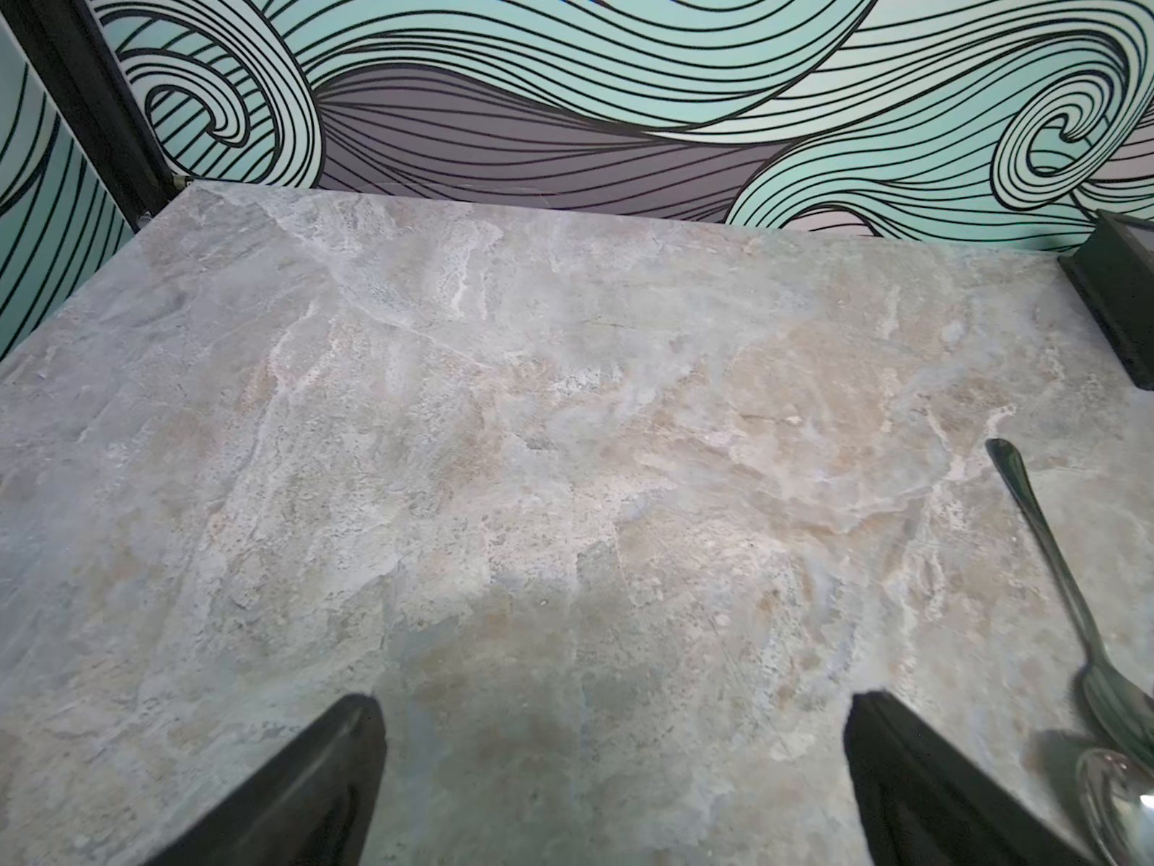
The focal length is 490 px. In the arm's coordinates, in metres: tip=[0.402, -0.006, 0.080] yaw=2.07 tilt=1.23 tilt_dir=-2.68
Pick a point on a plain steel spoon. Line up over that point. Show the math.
Plain steel spoon: at (1126, 711)
Going straight down, the gripper lands at: (594, 793)
Offset right in the picture ≈ 0.202 m
Offset up in the picture ≈ 0.026 m
Picture right, in the arm's axes = (cos(yaw), sin(yaw)) = (cos(2.07), sin(2.07)) = (-0.479, 0.878)
Picture up, in the arm's axes = (-sin(yaw), cos(yaw)) = (-0.878, -0.479)
Move = offset right * picture right + offset up * picture up = 0.202 * (-0.479, 0.878) + 0.026 * (-0.878, -0.479) = (-0.120, 0.165) m
Goal = tip + move = (0.402, -0.006) + (-0.120, 0.165) = (0.282, 0.159) m
Length of the move = sqrt((-0.120)^2 + 0.165^2) = 0.204 m
Lined up before moving (within 0.02 m)? 0.204 >= 0.02, so no
